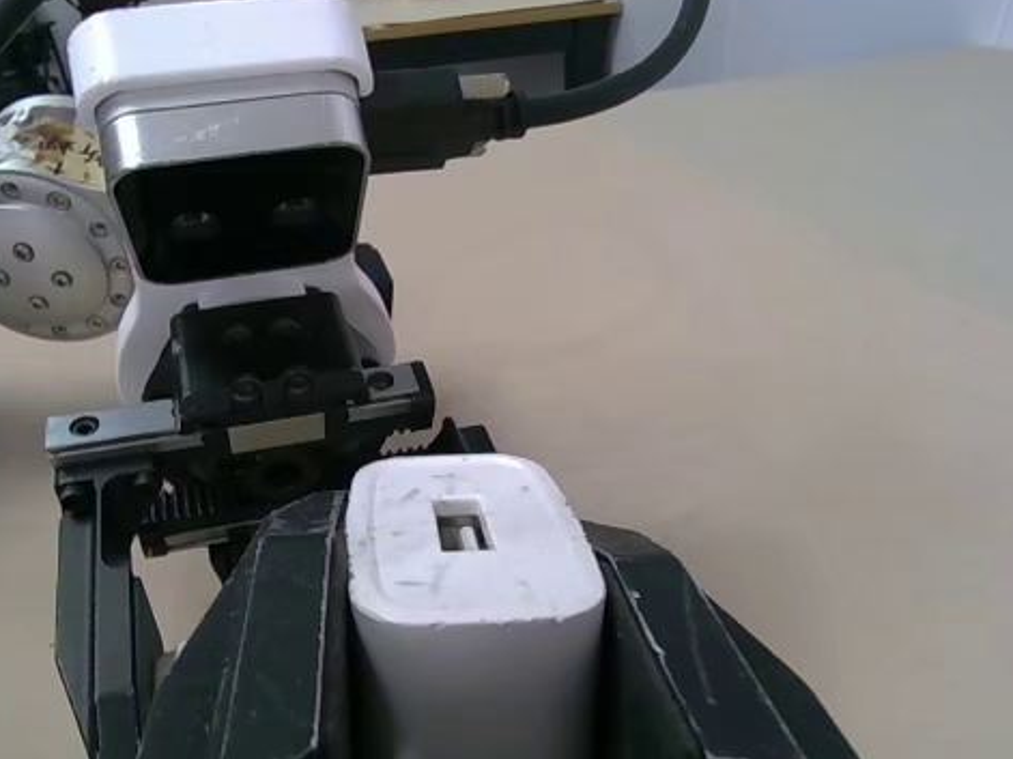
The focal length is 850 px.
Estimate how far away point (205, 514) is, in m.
0.17
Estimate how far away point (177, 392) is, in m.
0.17
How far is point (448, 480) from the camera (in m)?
0.09
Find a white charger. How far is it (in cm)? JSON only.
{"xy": [476, 585], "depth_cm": 7.2}
